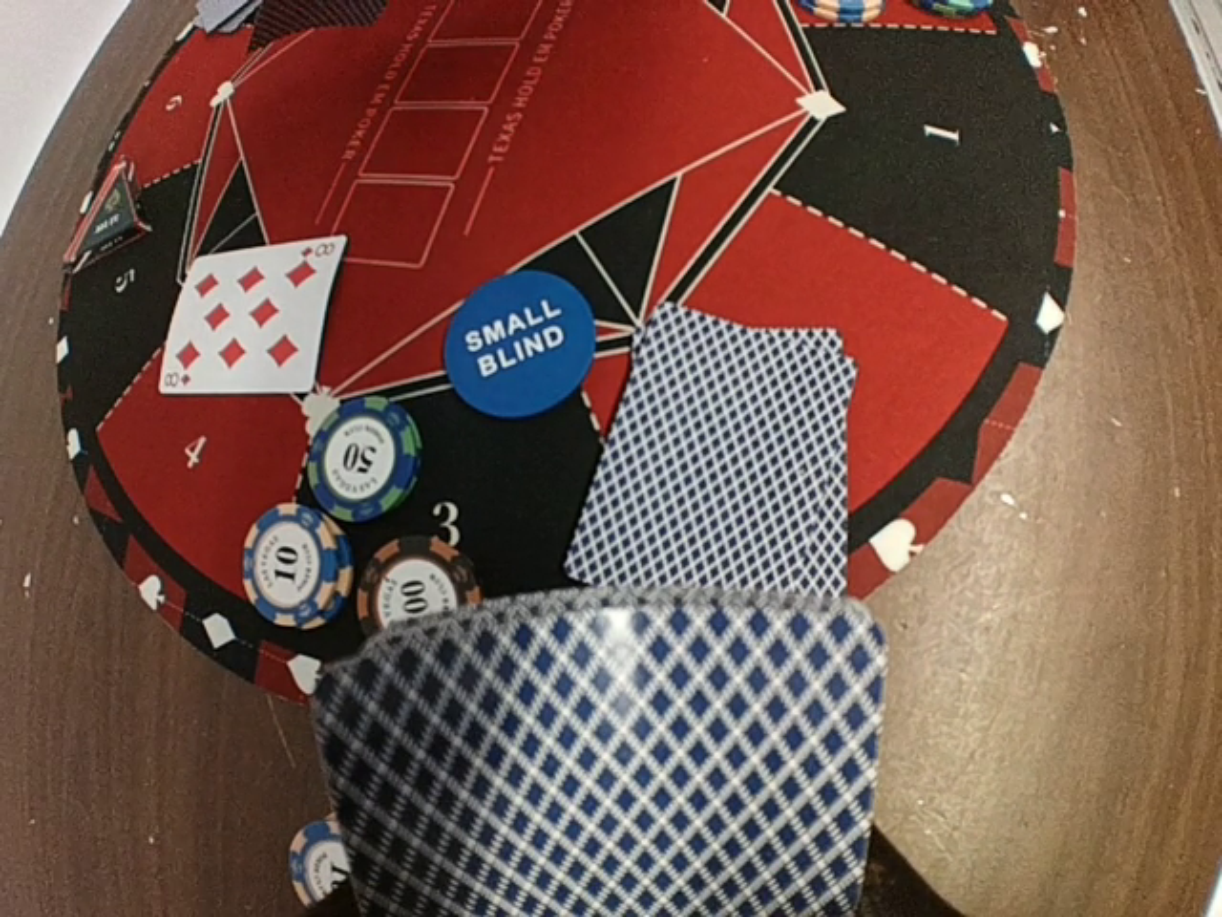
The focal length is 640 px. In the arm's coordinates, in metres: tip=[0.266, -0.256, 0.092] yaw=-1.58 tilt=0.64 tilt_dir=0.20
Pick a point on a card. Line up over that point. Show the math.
Card: at (252, 304)
Where the gripper would land: (635, 811)
Gap right in the image ≈ -0.157 m
Gap up in the image ≈ 0.141 m
Image right, in the arm's axes = (cos(yaw), sin(yaw)) = (cos(-1.58), sin(-1.58)) = (-0.009, -1.000)
Image up, in the arm's axes = (-sin(yaw), cos(yaw)) = (1.000, -0.009)
Move = gap right * image right + gap up * image up = -0.157 * (-0.009, -1.000) + 0.141 * (1.000, -0.009) = (0.142, 0.156) m
Target = tip + move = (0.266, -0.256) + (0.142, 0.156) = (0.408, -0.100) m
Distance to move = sqrt(0.142^2 + 0.156^2) = 0.211 m
Lined up to begin with (within 0.02 m)? 0.211 >= 0.02, so no
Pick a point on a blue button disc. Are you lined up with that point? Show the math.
Blue button disc: at (520, 339)
Where the gripper would land: (635, 811)
Gap right in the image ≈ -0.046 m
Gap up in the image ≈ 0.114 m
Image right, in the arm's axes = (cos(yaw), sin(yaw)) = (cos(-1.58), sin(-1.58)) = (-0.009, -1.000)
Image up, in the arm's axes = (-sin(yaw), cos(yaw)) = (1.000, -0.009)
Move = gap right * image right + gap up * image up = -0.046 * (-0.009, -1.000) + 0.114 * (1.000, -0.009) = (0.114, 0.045) m
Target = tip + move = (0.266, -0.256) + (0.114, 0.045) = (0.380, -0.211) m
Distance to move = sqrt(0.114^2 + 0.045^2) = 0.123 m
Lined up (within 0.02 m)? 0.123 >= 0.02, so no
